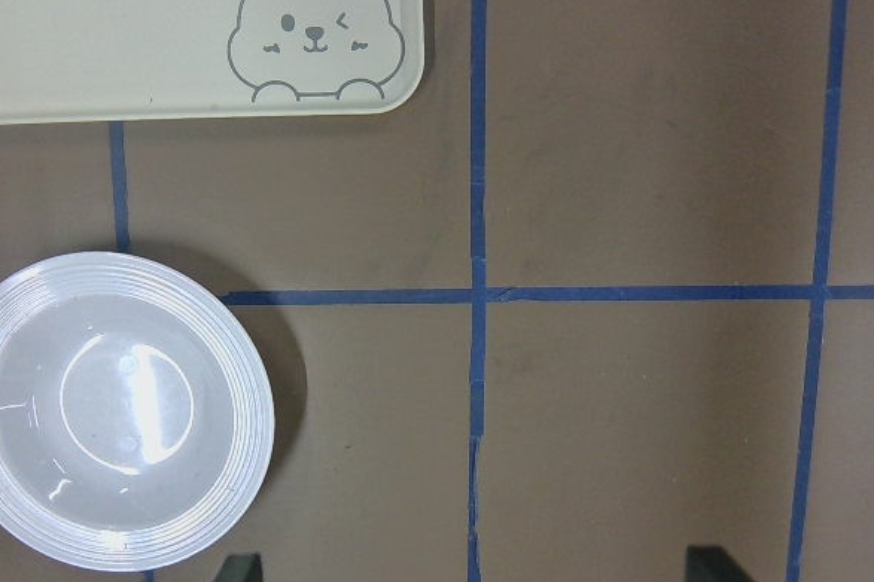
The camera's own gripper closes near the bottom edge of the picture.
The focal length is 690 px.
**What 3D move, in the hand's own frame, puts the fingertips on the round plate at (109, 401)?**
0.233 m left, then 0.033 m down, then 0.328 m forward

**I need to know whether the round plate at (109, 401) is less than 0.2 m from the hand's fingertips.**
No

